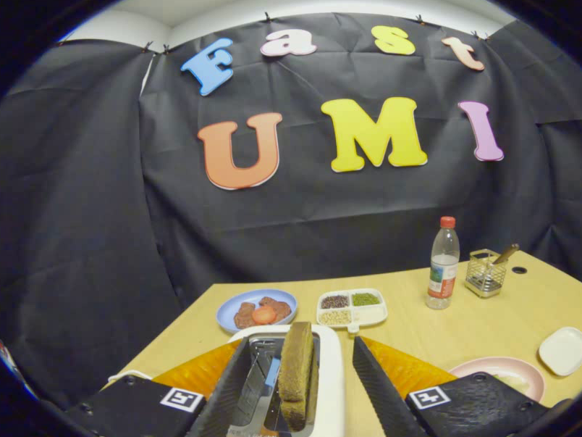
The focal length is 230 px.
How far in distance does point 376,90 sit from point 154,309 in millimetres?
1247

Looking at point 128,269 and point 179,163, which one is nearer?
point 128,269

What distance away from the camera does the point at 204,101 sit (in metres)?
0.77

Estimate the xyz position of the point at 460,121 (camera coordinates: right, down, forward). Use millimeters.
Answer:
(657, -468, 661)

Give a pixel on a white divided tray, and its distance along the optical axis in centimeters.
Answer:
(354,308), 47.6 centimeters

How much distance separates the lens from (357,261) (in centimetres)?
79.1

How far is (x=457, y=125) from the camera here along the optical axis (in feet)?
2.19

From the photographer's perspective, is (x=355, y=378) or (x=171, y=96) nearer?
(x=355, y=378)

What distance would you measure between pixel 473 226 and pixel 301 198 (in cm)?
69.4

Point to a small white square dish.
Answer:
(565, 350)

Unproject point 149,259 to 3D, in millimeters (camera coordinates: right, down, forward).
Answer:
(-529, 161, 736)

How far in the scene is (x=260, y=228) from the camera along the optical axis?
2.656 feet

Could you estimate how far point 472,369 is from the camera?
185 mm

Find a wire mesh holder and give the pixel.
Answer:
(484, 272)

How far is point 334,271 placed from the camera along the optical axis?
80.3cm

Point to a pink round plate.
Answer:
(501, 369)

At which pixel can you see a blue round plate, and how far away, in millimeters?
(233,306), 557 millimeters

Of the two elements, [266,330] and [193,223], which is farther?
[193,223]

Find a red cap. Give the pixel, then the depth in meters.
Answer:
(448, 222), 0.391 meters

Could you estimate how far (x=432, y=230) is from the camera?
2.434ft

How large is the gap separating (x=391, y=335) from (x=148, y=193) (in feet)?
3.01

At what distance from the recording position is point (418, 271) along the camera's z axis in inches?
24.38

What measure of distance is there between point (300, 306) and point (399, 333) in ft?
0.89
